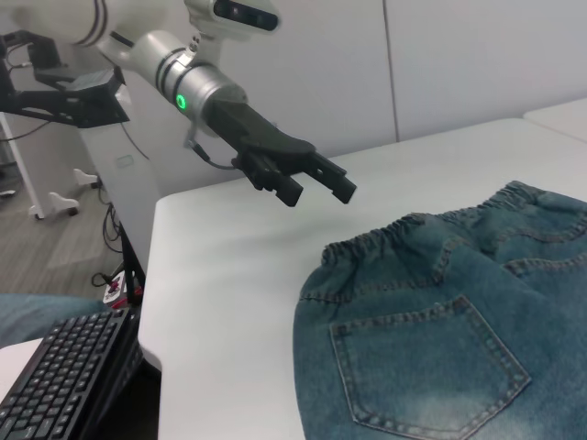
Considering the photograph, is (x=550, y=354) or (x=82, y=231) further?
(x=82, y=231)

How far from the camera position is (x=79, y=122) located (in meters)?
1.553

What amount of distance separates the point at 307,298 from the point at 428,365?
0.128 metres

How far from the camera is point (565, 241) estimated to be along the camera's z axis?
1.640 feet

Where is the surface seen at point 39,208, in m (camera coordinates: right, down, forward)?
(-1.423, -0.070, 3.073)

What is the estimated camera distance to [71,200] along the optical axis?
3162 mm

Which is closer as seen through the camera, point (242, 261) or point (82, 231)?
point (242, 261)

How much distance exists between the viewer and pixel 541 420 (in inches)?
13.09

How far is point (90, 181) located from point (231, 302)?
10.632 feet

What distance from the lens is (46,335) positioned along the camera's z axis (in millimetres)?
872

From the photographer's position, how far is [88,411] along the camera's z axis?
705 mm

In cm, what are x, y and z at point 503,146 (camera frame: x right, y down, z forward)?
(27.7, -10.2, 75.7)

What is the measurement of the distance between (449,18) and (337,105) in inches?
7.66

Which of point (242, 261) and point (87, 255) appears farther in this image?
point (87, 255)

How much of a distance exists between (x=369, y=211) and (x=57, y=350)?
0.514 metres

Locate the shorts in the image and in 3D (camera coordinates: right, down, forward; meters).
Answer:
(440, 321), at (0.109, 0.077, 0.431)

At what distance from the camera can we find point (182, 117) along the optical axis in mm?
799

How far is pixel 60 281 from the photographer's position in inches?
92.36
